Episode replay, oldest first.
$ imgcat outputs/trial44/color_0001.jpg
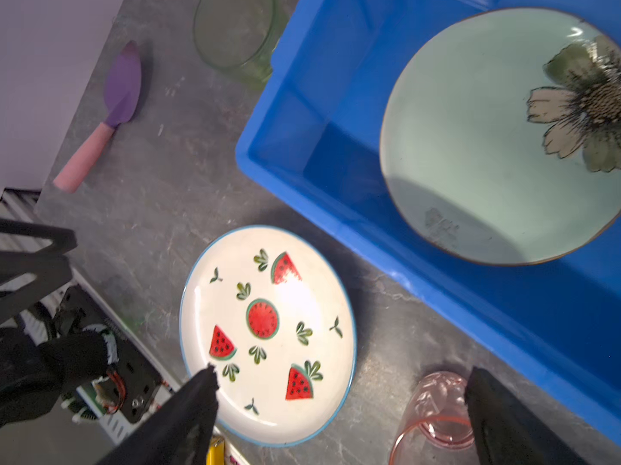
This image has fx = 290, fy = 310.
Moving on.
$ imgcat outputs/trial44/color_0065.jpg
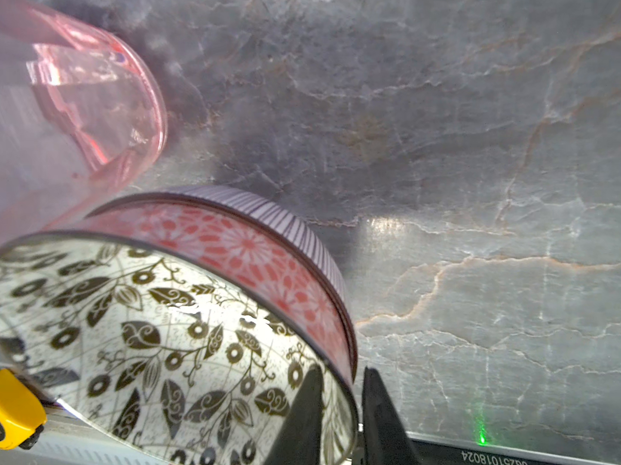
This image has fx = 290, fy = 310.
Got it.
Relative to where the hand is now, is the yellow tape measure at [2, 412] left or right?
Left.

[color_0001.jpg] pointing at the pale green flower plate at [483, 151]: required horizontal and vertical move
Right by 125 millimetres and up by 25 millimetres.

